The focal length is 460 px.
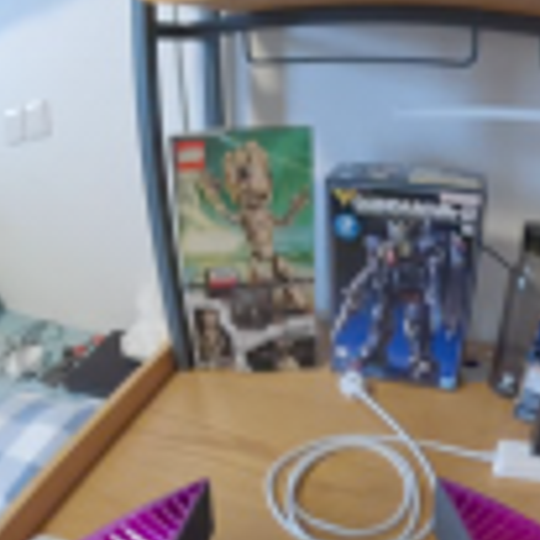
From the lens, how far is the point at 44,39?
34.55 inches

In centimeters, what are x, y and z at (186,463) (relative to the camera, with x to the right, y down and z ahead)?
(-11.1, 24.2, 54.0)

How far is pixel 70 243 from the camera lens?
42.26 inches

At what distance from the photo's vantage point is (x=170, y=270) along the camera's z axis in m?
0.663

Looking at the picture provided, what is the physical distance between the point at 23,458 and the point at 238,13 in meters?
0.713

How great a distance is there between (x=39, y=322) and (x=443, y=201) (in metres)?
1.168

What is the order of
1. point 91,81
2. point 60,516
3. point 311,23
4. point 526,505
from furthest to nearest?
point 91,81, point 311,23, point 60,516, point 526,505

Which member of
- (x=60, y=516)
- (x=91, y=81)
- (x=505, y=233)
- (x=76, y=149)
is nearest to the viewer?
(x=60, y=516)

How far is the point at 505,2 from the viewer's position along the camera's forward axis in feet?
1.235

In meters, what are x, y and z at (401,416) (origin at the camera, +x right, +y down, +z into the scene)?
(0.176, 0.198, 0.581)

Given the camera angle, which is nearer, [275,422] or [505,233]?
[275,422]

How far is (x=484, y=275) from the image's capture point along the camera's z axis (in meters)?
0.680

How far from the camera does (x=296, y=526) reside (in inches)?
16.90

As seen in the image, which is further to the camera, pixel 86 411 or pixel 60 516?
pixel 86 411

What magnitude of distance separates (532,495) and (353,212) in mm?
409

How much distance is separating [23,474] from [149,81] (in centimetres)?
57.2

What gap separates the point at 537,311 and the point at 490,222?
7.34 inches

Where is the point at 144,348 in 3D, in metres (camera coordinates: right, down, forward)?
(-0.264, 0.159, 0.922)

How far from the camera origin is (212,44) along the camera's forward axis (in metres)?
0.685

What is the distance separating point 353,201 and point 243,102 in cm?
31.9

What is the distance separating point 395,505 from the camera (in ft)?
1.469

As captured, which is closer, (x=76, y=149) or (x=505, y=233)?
(x=505, y=233)

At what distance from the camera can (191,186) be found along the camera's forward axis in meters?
0.622
